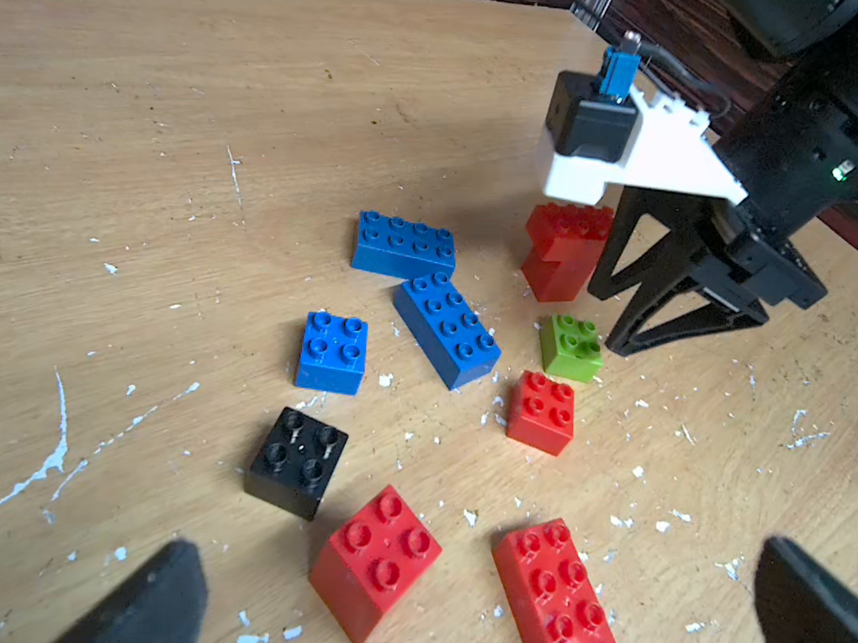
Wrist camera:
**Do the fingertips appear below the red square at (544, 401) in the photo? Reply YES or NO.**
YES

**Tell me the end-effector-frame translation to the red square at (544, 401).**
4.6 cm right, 12.3 cm down and 17.5 cm forward

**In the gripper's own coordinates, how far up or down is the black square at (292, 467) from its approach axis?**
9.5 cm down

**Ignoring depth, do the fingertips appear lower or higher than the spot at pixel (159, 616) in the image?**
higher

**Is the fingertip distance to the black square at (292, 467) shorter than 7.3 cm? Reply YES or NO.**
NO

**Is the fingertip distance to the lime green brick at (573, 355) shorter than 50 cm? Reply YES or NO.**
YES

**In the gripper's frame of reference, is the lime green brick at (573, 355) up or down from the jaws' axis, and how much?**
12.3 cm down

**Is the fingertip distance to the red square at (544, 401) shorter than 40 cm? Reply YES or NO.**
YES

